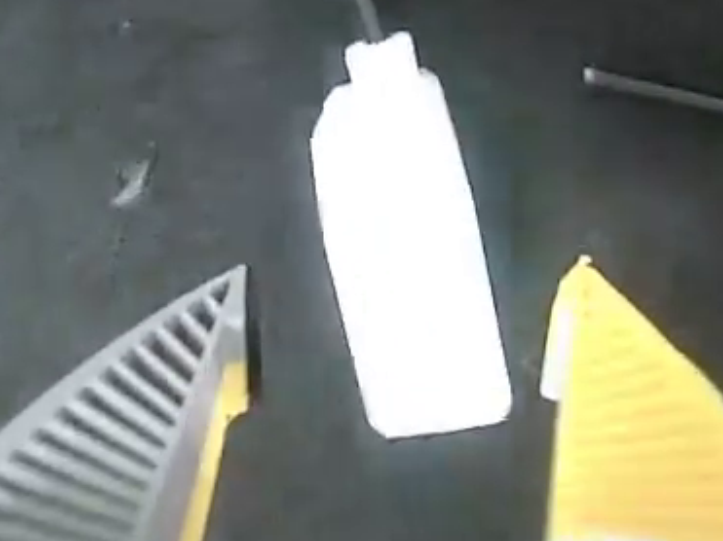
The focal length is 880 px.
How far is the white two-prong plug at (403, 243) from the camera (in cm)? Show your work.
Physical size ≈ 5.6 cm
Edge pixels: (361, 41), (442, 432)
Apparent size = √((442 - 361)² + (432 - 41)²) = 399 px
Distance from the camera = focal length · physical size / apparent size = 880 · 5.6 / 399 = 12.4 cm
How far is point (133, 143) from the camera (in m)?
0.141
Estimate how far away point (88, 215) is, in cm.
14.6
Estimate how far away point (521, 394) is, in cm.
15.6
